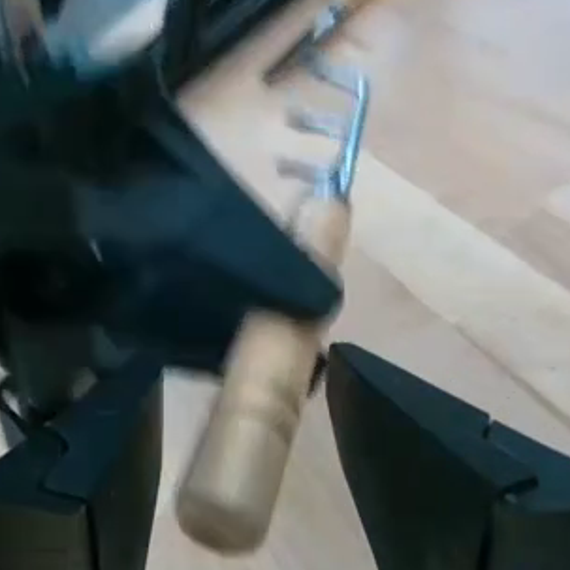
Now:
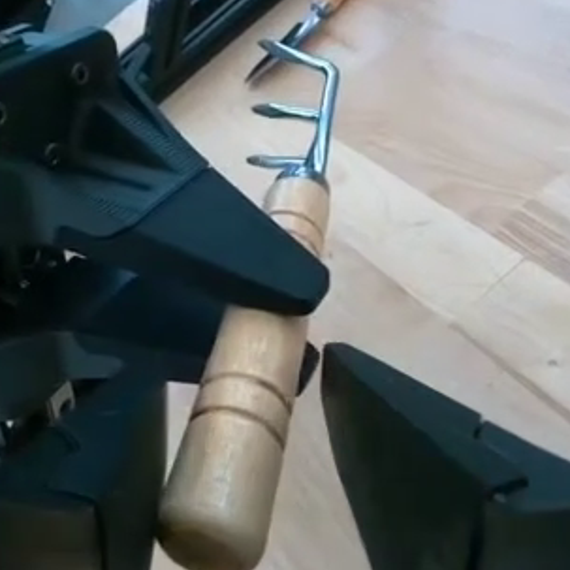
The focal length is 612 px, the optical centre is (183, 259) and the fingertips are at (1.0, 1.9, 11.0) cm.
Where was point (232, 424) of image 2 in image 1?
[247, 418]
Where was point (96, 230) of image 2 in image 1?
[134, 238]
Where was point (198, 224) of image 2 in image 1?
[226, 237]
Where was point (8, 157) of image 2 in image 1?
[58, 172]
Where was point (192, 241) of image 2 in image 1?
[221, 246]
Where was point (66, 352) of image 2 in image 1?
[97, 343]
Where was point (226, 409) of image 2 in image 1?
[243, 404]
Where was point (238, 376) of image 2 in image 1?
[254, 375]
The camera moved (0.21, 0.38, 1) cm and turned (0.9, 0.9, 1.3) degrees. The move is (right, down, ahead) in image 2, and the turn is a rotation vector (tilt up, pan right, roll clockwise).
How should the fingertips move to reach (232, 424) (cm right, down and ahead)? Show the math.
In image 1: (247, 418)
Lens distortion: small
Corrected for the turn = (247, 418) rotated by (-0.9, -0.9, -1.3) degrees = (241, 427)
Disparity in x = 241 - 232 = 9 px, too small to triangulate
Estimated depth ~ 9.0 cm
Right of the camera = (x - centre x) * depth / focal length = (232 - 183) * 9.0 / 612 = 0.7 cm
Down from the camera = (y - centre y) * depth / focal length = (424 - 259) * 9.0 / 612 = 2.4 cm
Offset = (right, down, depth) - fingertips = (0.7, 2.4, 9.0) - (1.0, 1.9, 11.0) = (-0.3, 0.5, -2.0) cm
Would closing now pinch that exact spot? yes
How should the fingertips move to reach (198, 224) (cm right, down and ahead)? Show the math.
In image 1: (226, 237)
Lens distortion: small
Corrected for the turn = (226, 237) rotated by (-0.9, -0.9, -1.3) degrees = (216, 246)
Disparity in y = 246 - 224 = 22 px
Pixels from centre = 246 - 259 = -13 px
Depth = (focal length * move down - pixels from centre * move ahead) / disparity = (612 * 0.38 - (-13) * 1) / 22 = (232.56 - (-13)) / 22 = 245.56 / 22 = 11.2 cm
Right of the camera = (x - centre x) * depth / focal length = (198 - 183) * 11.2 / 612 = 0.3 cm
Down from the camera = (y - centre y) * depth / focal length = (224 - 259) * 11.2 / 612 = -0.6 cm
Offset = (right, down, depth) - fingertips = (0.3, -0.6, 11.2) - (1.0, 1.9, 11.0) = (-0.7, -2.5, 0.2) cm
Would closing now pinch that exact spot? no
